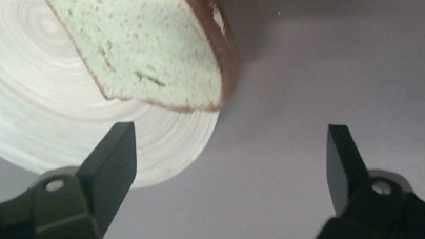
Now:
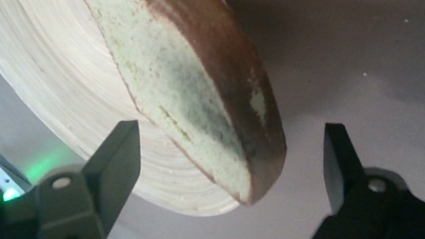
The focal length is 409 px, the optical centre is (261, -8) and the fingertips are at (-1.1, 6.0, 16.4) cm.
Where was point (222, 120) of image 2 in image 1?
[196, 37]
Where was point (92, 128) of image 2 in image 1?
[54, 145]
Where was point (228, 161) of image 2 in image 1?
[202, 75]
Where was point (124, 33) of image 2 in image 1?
[101, 15]
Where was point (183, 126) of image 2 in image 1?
[160, 73]
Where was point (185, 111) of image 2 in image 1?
[163, 54]
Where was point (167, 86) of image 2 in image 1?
[146, 41]
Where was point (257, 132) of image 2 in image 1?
[221, 38]
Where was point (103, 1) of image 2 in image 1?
out of view
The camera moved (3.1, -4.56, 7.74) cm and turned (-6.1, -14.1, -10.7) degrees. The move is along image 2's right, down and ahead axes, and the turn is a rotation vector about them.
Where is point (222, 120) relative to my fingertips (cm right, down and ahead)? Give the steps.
In image 1: (196, 37)
Lens distortion: small
With the camera's turn undone = (196, 37) rotated by (6.1, 14.1, 10.7) degrees = (294, -10)
Shift in y = -10 − 120 = -130 px
Pixels from centre = -10 − (-8) = -2 px
Depth = (focal length × move down − pixels from centre × move ahead) ÷ shift = (409 × (-4.56) − (-2) × 7.74) ÷ (-130) = (-1865.04 − (-15.48)) ÷ (-130) = -1849.56 ÷ (-130) = 14.2 cm
Right of the camera = (x − centre x) × depth ÷ focal length = (222 − 261) × 14.2 ÷ 409 = -1.4 cm
Down from the camera = (y − centre y) × depth ÷ focal length = (120 − (-8)) × 14.2 ÷ 409 = 4.4 cm
From the fingertips = (right, down, depth) − fingertips = (-1.4, 4.4, 14.2) − (-1.1, 6.0, 16.4) = (-0.3, -1.6, -2.2) cm
Between the fingers? maybe
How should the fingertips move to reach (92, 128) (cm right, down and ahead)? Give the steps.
In image 1: (54, 145)
Lens distortion: small
With the camera's turn undone = (54, 145) rotated by (6.1, 14.1, 10.7) degrees = (154, 59)
Shift in y = 59 − 128 = -69 px
Pixels from centre = 59 − (-8) = 67 px
Depth = (focal length × move down − pixels from centre × move ahead) ÷ shift = (409 × (-4.56) − 67 × 7.74) ÷ (-69) = (-1865.04 − 518.58) ÷ (-69) = -2383.62 ÷ (-69) = 34.5 cm
Right of the camera ≈ -14.5 cm
Down from the camera ≈ 11.7 cm
From the fingertips = (right, down, depth) − fingertips = (-14.5, 11.7, 34.5) − (-1.1, 6.0, 16.4) = (-13.4, 5.7, 18.1) cm
Between the fingers? no
